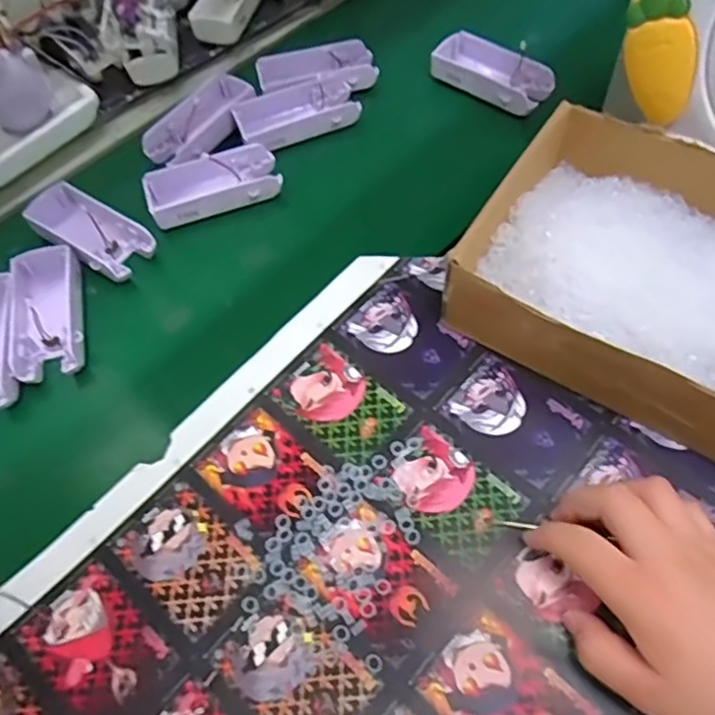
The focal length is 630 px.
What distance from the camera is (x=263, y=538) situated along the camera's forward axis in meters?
0.38

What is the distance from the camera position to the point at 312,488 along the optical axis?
1.277ft

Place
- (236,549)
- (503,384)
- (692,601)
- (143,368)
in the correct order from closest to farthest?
1. (692,601)
2. (236,549)
3. (503,384)
4. (143,368)

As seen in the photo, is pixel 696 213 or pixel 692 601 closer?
pixel 692 601

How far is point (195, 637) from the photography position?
0.35 metres

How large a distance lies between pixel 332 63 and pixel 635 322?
36.8 centimetres

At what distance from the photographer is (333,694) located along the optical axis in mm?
335

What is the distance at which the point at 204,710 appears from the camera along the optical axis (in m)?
0.34

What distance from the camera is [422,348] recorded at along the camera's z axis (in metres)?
0.43

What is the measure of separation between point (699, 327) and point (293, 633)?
0.29 metres

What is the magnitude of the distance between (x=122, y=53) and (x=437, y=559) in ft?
1.70

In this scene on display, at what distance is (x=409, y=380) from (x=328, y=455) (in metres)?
0.07

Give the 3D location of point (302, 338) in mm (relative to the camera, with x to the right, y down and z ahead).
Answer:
(-38, -13, 441)

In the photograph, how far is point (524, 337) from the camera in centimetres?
38.7

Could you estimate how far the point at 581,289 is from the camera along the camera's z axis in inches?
15.38

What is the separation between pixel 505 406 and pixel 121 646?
0.27 meters

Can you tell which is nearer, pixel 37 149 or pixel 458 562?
pixel 458 562

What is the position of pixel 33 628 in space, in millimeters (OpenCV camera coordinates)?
(-185, 155, 359)

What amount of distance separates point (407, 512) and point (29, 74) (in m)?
0.49

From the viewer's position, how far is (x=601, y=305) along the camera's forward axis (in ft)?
1.26

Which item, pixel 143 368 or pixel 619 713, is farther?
pixel 143 368

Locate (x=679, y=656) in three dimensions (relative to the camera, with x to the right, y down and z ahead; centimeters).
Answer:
(14.8, 13.7, 28.8)

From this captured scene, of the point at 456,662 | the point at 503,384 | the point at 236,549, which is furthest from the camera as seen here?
the point at 503,384
